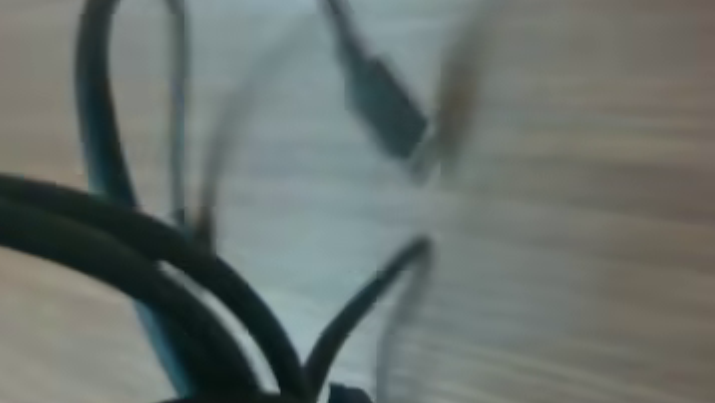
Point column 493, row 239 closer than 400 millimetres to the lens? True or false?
true
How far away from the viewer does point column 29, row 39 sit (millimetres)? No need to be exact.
255 millimetres
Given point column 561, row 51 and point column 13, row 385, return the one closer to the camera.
point column 561, row 51
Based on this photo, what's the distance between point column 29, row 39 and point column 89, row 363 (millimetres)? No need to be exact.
158 millimetres
